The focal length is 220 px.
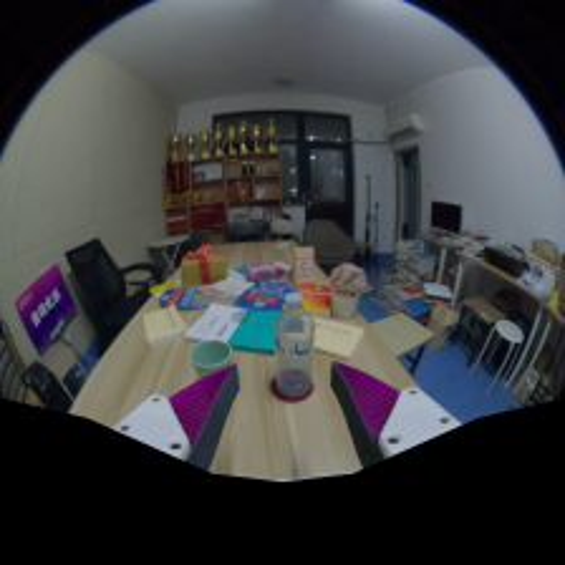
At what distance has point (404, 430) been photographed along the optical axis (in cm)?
6.1

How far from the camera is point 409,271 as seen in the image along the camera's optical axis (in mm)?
2146

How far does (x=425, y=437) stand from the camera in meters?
0.052

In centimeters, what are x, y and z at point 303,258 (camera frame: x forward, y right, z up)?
(92.8, 8.5, 9.6)

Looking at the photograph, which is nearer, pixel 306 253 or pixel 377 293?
pixel 306 253

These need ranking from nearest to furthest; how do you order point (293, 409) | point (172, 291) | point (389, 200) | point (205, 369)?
1. point (205, 369)
2. point (293, 409)
3. point (172, 291)
4. point (389, 200)

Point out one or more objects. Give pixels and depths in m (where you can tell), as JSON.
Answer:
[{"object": "black office chair", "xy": [107, 283], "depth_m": 1.290}, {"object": "white stool", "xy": [508, 331]}, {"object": "teal sheet", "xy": [256, 331], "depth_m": 0.603}, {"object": "dark monitor", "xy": [447, 220], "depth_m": 2.036}, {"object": "purple sign", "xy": [46, 306]}, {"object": "long pale wooden counter", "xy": [273, 435], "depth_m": 0.315}]

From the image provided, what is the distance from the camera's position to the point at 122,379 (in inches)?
15.41

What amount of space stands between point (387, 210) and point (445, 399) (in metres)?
3.524

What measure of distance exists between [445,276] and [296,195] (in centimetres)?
258.2

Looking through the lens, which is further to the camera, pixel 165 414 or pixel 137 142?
pixel 137 142

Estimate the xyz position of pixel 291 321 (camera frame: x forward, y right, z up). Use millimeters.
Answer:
(334, 11, -62)

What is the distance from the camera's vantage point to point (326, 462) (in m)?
0.255

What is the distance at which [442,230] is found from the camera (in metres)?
2.203

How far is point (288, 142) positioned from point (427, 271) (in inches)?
111.87

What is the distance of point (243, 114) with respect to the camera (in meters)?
2.829

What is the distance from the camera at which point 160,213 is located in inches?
114.27

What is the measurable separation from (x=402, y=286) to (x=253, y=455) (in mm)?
2251
